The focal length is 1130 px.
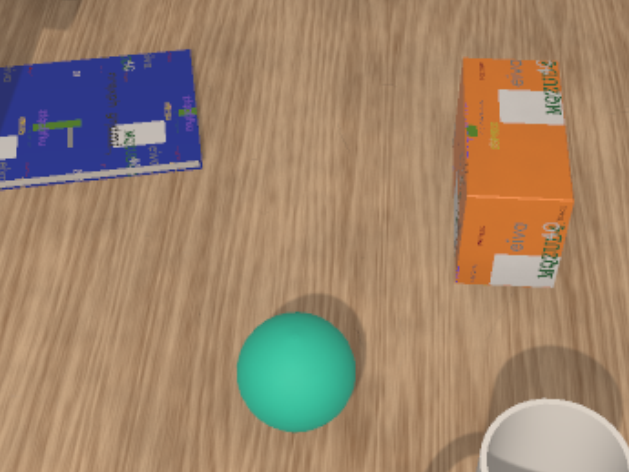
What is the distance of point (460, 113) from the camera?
73.1cm

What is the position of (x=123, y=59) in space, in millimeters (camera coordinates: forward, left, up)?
(843, 143, 132)

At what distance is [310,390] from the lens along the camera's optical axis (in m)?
0.600

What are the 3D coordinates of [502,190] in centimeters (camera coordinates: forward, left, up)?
(65.3, -10.9, 2.6)

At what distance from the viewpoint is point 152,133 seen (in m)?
0.791

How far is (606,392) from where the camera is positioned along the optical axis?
0.659 meters

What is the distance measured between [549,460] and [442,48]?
0.393 meters

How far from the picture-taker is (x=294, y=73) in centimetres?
84.5

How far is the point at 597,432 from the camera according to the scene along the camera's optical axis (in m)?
0.529

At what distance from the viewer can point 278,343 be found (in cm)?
60.5

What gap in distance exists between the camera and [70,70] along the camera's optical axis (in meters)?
0.835

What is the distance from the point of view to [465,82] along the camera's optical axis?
71.4 centimetres

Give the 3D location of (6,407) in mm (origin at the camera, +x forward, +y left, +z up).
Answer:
(658, 179, -99)

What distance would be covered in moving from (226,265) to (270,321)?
0.112 metres
